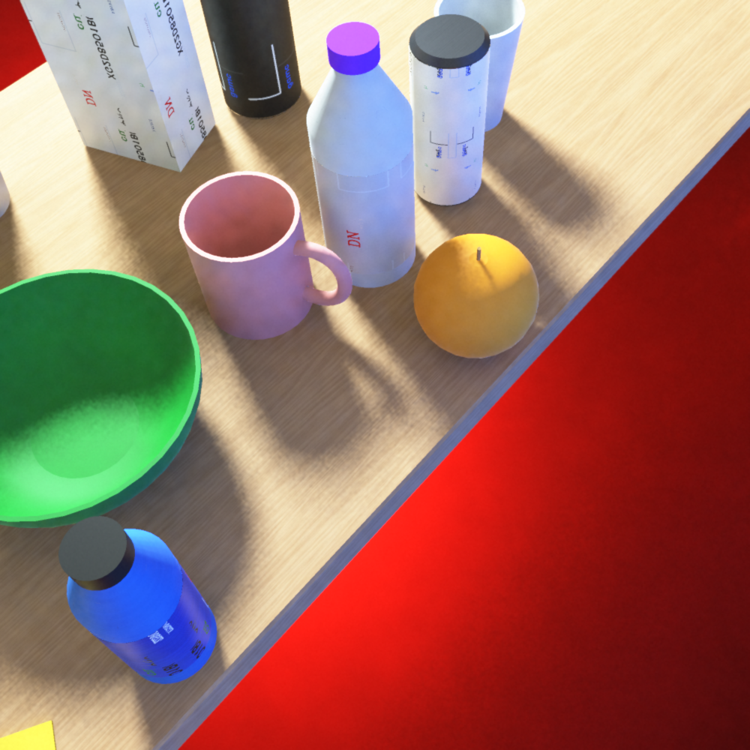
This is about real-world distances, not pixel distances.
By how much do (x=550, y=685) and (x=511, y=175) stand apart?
73.1cm

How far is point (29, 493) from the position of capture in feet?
1.784

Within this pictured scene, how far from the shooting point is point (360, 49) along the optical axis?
485 millimetres

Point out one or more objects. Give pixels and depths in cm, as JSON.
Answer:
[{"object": "bowl", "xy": [89, 393], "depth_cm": 58.8}, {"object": "bottle", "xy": [136, 599], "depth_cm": 40.0}]

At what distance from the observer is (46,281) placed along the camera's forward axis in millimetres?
574

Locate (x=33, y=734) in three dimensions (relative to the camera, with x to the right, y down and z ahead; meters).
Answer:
(-0.185, 0.195, 0.474)

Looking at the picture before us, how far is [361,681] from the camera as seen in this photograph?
115.1 centimetres

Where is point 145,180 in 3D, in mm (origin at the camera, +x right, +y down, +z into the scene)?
(-184, -156, 699)

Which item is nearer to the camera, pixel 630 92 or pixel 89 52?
pixel 89 52

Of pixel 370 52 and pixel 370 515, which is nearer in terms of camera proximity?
pixel 370 52

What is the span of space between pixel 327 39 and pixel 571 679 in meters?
0.918

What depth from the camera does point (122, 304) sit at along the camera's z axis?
0.585m

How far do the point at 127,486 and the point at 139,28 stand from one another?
0.318 metres

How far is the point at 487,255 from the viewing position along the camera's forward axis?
0.542 m

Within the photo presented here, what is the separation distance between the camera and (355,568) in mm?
1235

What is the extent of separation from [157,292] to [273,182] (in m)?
0.104

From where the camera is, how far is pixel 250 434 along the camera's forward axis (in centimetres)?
56.9

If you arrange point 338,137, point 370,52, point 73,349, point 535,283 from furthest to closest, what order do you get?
point 73,349, point 535,283, point 338,137, point 370,52
